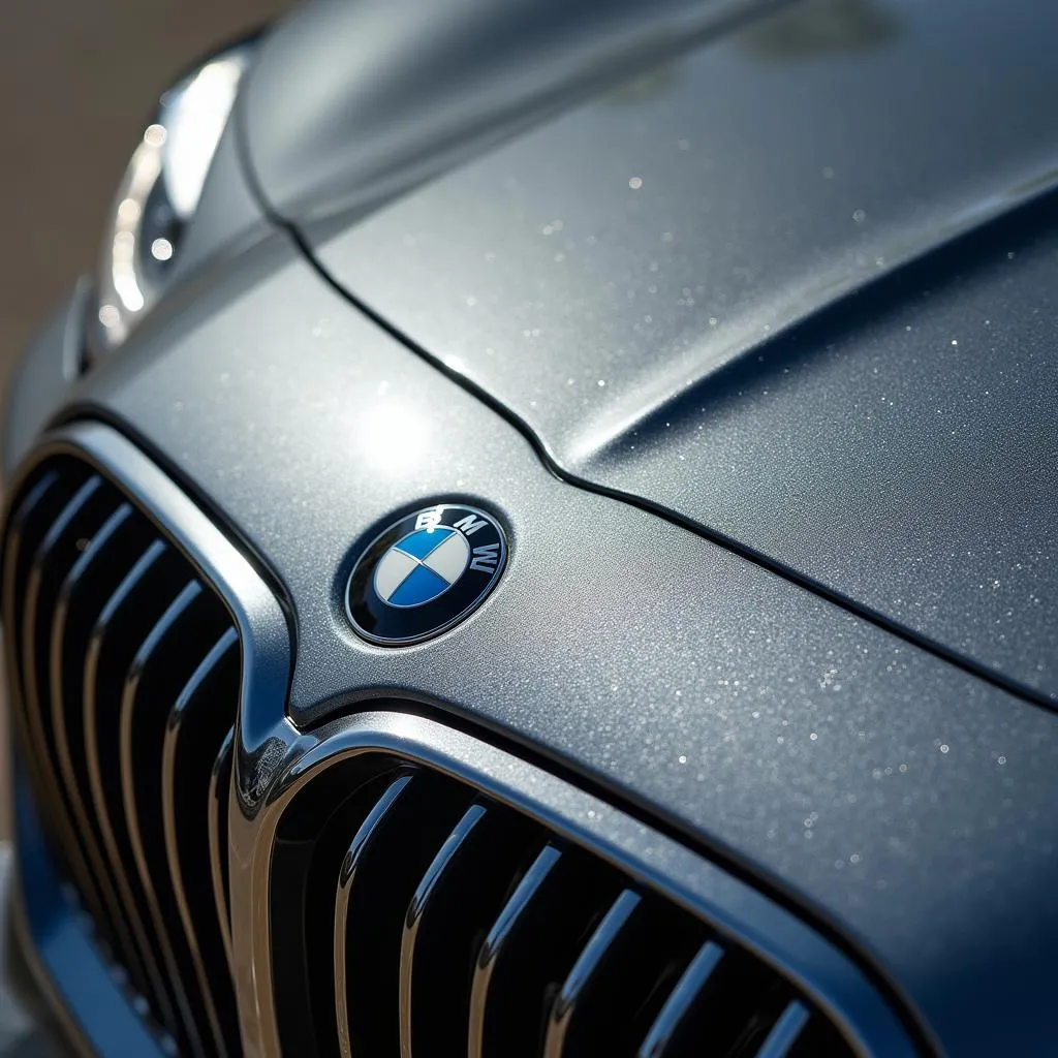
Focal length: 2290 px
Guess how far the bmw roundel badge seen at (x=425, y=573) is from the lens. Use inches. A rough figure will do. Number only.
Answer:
45
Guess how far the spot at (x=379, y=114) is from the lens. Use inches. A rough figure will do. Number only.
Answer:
59
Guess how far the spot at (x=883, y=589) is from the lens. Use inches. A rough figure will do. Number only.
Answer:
41
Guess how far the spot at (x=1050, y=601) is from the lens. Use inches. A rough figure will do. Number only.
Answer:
40
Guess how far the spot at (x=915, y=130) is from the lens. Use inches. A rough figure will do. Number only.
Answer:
52
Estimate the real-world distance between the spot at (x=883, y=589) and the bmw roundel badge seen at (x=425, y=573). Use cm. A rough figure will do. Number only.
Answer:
23
